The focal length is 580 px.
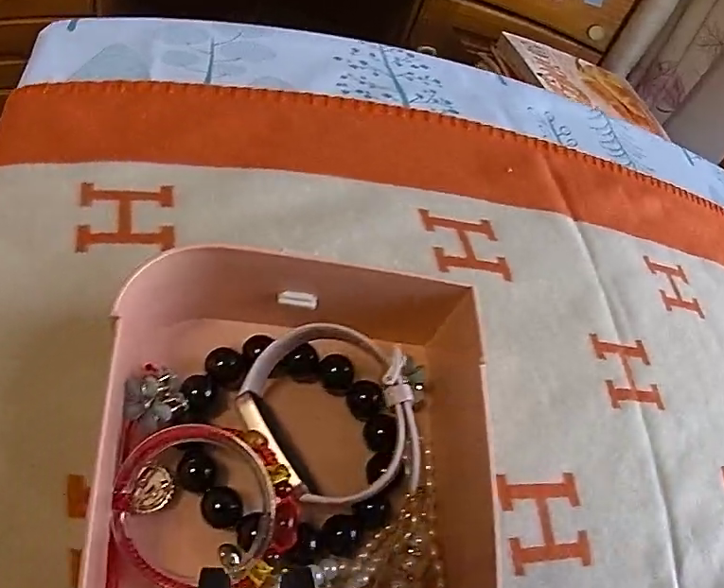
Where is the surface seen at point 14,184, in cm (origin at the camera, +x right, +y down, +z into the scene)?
(-16.7, -6.4, 25.3)

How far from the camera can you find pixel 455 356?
0.23m

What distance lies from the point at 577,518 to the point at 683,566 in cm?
7.9

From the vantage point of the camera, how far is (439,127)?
37.4 cm

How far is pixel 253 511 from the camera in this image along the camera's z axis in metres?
0.19

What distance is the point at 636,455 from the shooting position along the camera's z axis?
0.902 feet

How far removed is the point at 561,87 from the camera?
0.71m

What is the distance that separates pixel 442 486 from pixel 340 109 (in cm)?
23.8

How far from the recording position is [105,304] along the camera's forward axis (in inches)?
9.01

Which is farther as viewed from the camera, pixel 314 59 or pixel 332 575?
pixel 314 59

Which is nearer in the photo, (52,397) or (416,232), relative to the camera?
(52,397)

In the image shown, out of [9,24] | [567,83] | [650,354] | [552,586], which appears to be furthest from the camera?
[9,24]

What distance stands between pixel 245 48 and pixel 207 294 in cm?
23.4

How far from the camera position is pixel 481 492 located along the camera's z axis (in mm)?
189

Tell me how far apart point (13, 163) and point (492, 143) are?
0.29 m

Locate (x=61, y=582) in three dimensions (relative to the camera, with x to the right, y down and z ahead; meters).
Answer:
(-0.102, 0.096, 0.161)

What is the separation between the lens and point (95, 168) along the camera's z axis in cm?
27.2

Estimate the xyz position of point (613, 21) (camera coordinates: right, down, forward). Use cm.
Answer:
(44.9, -49.4, 87.0)

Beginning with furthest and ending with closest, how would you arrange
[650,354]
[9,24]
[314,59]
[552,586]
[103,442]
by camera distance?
[9,24], [314,59], [650,354], [552,586], [103,442]

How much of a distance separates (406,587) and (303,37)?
371mm

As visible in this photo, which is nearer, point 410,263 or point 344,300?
point 344,300

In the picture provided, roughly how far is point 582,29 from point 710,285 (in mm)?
683

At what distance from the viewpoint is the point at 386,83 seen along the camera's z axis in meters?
0.39
